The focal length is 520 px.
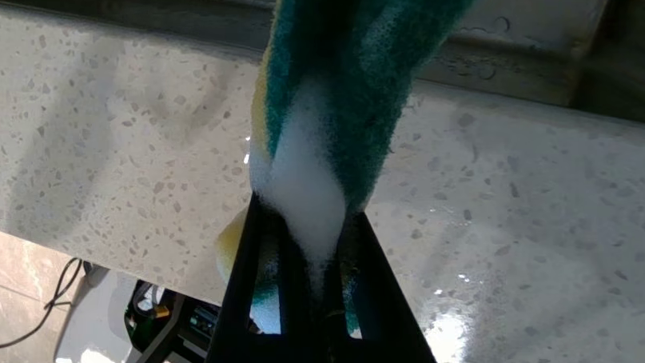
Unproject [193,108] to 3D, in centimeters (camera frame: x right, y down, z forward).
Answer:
(-4.9, -2.8, 19.1)

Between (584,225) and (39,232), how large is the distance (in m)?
0.218

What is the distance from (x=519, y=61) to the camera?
0.334 m

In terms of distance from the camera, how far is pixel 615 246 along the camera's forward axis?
0.172m

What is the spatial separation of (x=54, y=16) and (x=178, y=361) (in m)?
0.866

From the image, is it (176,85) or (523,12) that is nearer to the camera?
(176,85)

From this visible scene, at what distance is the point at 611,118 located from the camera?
16.9 cm

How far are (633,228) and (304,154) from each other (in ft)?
0.399

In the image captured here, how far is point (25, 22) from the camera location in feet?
0.639

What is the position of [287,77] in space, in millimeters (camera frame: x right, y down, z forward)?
(-7, -19, 97)

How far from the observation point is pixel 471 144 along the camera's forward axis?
17.4 centimetres

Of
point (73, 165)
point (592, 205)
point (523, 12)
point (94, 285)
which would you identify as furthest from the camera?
point (94, 285)

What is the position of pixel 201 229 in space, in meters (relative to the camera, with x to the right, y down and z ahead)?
(-0.050, 0.020, 0.203)

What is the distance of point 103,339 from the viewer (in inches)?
40.44

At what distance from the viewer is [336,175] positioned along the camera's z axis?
0.333 ft

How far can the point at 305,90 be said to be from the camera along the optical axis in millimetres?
97

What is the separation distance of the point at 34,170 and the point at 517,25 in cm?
30.4

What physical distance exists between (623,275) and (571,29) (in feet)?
0.736

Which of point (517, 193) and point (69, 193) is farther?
point (69, 193)

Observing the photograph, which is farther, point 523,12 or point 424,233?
point 523,12

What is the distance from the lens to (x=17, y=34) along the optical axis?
0.196 metres

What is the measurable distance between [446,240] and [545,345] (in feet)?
0.161

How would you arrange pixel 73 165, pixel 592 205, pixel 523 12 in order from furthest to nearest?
pixel 523 12 → pixel 73 165 → pixel 592 205
